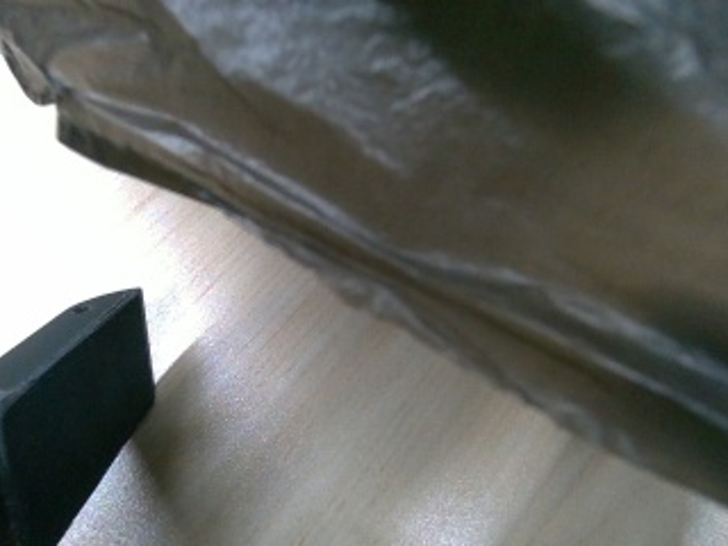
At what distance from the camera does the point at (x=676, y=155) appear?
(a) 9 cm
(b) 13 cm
a

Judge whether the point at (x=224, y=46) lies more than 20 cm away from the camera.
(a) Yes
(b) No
b

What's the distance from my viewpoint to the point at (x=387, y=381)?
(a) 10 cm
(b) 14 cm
a

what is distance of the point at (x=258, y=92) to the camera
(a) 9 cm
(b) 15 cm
a

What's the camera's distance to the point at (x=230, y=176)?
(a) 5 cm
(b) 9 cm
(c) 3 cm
b

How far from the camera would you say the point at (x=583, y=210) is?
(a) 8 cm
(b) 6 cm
a

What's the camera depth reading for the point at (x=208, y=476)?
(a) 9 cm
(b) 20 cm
a

